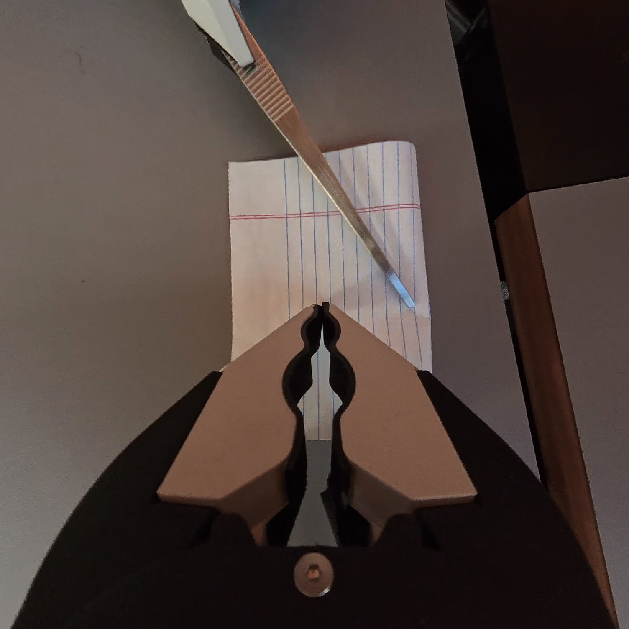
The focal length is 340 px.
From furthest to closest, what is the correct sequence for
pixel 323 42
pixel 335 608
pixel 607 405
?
pixel 323 42 → pixel 607 405 → pixel 335 608

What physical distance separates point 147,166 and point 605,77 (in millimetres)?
221

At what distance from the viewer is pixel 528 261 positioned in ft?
0.516

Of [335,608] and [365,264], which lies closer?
[335,608]

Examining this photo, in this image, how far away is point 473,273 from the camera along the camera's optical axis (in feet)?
0.511

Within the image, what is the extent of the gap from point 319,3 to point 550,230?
15.5cm

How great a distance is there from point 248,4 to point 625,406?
0.259 meters

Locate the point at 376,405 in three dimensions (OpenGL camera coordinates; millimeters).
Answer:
(16, -24, -83)

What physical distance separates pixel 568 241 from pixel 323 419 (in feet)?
0.459

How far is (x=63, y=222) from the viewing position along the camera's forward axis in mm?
167

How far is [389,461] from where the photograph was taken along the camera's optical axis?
6.8 cm

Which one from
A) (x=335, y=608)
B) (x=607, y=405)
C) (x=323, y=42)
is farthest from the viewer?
(x=323, y=42)

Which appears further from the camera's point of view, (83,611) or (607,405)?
(607,405)

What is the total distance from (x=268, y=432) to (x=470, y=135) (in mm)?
165

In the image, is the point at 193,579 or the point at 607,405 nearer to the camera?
the point at 193,579

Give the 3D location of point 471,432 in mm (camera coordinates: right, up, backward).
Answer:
(36, -28, -74)

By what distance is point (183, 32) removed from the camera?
0.177 m

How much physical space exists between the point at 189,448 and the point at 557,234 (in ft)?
0.578

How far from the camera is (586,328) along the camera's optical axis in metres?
0.150

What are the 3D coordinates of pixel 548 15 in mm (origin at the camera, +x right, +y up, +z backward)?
(113, 141, -170)

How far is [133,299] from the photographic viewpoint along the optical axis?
16.0cm

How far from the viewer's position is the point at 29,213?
0.550 feet

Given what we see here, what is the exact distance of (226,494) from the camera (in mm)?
63
